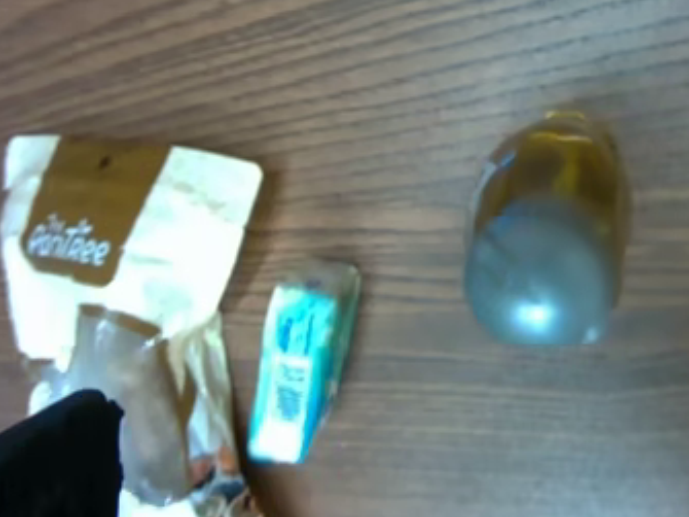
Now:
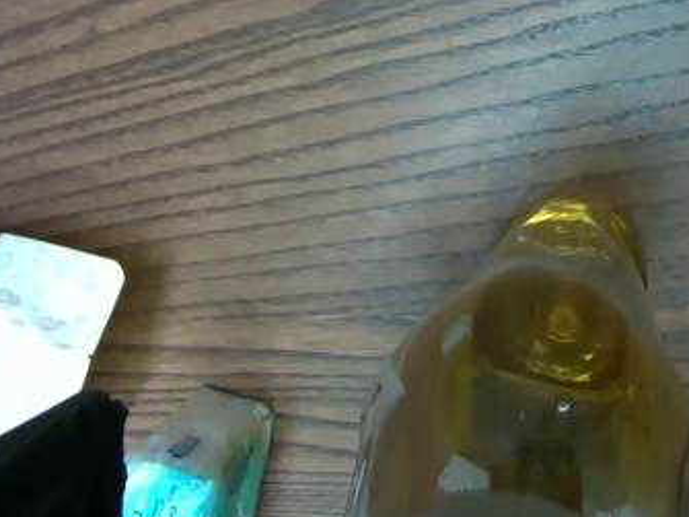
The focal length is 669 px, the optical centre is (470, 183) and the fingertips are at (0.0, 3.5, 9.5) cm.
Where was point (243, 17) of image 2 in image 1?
out of view
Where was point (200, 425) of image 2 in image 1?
[318, 273]
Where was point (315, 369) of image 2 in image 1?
[390, 241]
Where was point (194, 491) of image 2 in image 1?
[324, 306]
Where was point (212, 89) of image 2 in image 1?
[312, 44]
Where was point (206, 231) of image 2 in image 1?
[310, 145]
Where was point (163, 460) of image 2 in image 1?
[302, 288]
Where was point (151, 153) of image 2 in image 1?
[268, 91]
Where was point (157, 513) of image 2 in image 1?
[302, 318]
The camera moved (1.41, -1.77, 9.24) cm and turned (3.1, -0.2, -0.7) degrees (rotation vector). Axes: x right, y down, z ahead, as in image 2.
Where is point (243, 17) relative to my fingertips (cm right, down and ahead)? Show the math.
Match in image 1: out of view, so can't triangulate
Estimated depth ≈ 21.4 cm
Right of the camera = (x − centre x) × depth / focal length = (243 − 470) × 21.4 / 669 = -7.3 cm
Down from the camera = (y − centre y) × depth / focal length = (17 − 183) × 21.4 / 669 = -5.3 cm
Offset = (right, down, depth) − fingertips = (-7.3, -5.3, 21.4) − (0.0, 3.5, 9.5) = (-7.3, -8.8, 11.9) cm
Between the fingers? no
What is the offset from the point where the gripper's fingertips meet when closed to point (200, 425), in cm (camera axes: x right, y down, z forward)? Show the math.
Match in image 1: (318, 273)
Lens distortion: small
Without the rotation = (318, 273) rotated by (-3.1, 0.2, 0.7) degrees = (318, 308)
Disparity in x = 318 − 200 = 118 px
Pixels from centre = 318 − 470 = -152 px
Depth = (focal length × move right − pixels from centre × move ahead) / disparity = (669 × 1.41 − (-152) × 9.24) / 118 = (943.29 − (-1404.48)) / 118 = 2347.77 / 118 = 19.9 cm
Right of the camera = (x − centre x) × depth / focal length = (200 − 470) × 19.9 / 669 = -8.0 cm
Down from the camera = (y − centre y) × depth / focal length = (425 − 183) × 19.9 / 669 = 7.2 cm
Offset = (right, down, depth) − fingertips = (-8.0, 7.2, 19.9) − (0.0, 3.5, 9.5) = (-8.0, 3.7, 10.4) cm
Between the fingers? no
